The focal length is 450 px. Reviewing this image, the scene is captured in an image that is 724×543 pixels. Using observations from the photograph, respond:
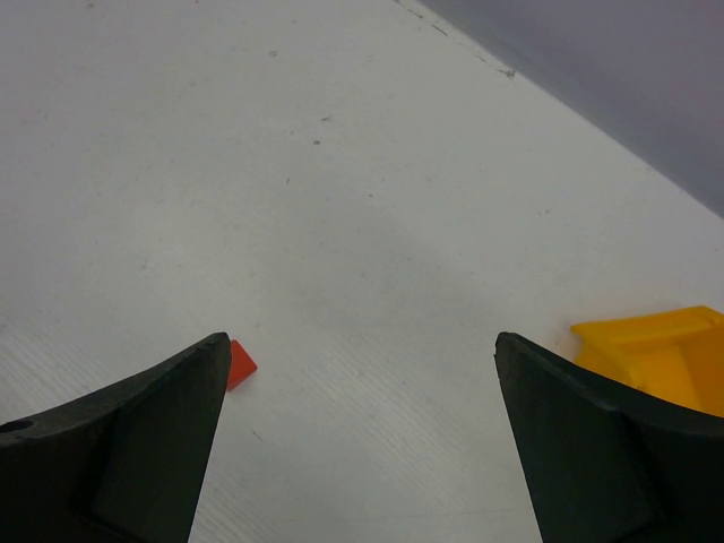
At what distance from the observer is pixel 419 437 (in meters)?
0.32

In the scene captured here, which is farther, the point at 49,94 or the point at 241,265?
the point at 49,94

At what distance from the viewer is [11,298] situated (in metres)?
0.33

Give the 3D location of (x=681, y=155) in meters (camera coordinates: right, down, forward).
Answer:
(0.303, -0.120, 0.429)

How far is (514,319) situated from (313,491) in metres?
0.20

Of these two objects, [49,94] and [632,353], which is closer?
[632,353]

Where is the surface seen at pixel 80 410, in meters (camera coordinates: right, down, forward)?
(-0.054, 0.025, 0.083)

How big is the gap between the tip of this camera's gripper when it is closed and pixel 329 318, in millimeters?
198

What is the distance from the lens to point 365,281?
0.36 meters

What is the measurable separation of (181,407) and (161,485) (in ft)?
0.06

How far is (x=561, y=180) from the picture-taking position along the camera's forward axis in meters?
0.41

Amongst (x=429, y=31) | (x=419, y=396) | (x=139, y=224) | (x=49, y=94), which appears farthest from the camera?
(x=429, y=31)

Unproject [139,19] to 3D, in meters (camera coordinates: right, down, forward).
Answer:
(-0.222, -0.249, 0.422)

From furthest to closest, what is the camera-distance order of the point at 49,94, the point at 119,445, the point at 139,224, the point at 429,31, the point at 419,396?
the point at 429,31 > the point at 49,94 > the point at 139,224 > the point at 419,396 > the point at 119,445

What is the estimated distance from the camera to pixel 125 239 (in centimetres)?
34.9

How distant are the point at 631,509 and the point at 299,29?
1.556ft

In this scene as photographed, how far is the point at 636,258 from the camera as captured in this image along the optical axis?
0.39 metres

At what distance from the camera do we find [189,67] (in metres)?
0.41

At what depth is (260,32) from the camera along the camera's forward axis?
430 mm

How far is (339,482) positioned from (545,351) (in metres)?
0.23

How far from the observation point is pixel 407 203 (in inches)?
15.11

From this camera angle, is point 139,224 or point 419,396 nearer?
point 419,396

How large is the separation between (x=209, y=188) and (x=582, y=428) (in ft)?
1.14

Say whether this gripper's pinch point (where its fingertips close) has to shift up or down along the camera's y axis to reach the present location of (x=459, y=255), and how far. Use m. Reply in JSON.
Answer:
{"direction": "up", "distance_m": 0.038}

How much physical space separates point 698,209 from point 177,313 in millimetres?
467

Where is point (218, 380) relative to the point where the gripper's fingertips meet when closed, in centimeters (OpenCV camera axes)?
(-4.5, 1.3, -1.4)

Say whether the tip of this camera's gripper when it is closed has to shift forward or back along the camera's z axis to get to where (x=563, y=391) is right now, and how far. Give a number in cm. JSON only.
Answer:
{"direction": "back", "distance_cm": 5.1}
